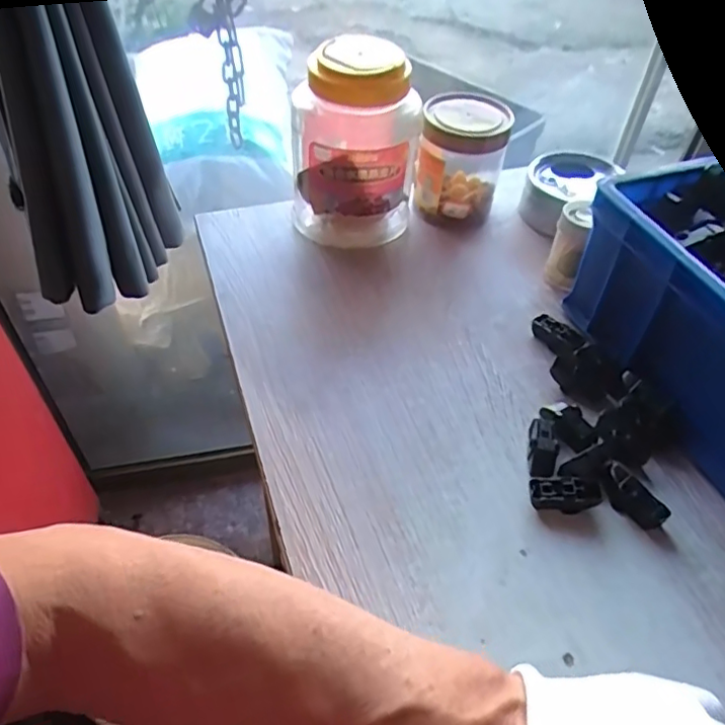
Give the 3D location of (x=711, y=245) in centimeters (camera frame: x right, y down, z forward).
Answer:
(26.3, -8.8, 45.0)

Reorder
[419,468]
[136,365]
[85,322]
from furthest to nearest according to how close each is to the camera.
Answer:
[136,365], [85,322], [419,468]

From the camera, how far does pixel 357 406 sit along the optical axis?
0.467 m

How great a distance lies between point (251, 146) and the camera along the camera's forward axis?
1211mm

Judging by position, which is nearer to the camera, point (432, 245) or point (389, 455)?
point (389, 455)

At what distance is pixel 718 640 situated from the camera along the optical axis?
357mm

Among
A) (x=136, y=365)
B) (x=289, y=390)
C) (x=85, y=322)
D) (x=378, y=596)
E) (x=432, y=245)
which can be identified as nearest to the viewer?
(x=378, y=596)

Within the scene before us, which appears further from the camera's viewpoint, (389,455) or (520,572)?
(389,455)

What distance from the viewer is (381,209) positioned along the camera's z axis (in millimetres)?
575

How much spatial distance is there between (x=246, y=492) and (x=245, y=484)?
0.67 inches

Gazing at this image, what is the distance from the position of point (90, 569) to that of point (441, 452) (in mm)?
249

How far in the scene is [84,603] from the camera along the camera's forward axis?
258 mm

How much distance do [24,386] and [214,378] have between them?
1.645 feet

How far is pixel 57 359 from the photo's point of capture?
118.8 centimetres

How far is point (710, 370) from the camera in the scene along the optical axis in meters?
0.407

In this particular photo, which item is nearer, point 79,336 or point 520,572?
point 520,572

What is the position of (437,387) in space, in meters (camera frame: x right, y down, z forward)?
(0.061, 0.020, 0.480)

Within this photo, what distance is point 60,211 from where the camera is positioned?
22.17 inches

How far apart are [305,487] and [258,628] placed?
142 mm

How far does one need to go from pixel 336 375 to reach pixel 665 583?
10.89 inches

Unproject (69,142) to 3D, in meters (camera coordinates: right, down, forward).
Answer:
(-0.199, -0.150, 0.407)

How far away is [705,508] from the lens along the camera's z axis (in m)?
0.414

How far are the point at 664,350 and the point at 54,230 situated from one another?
57.3cm
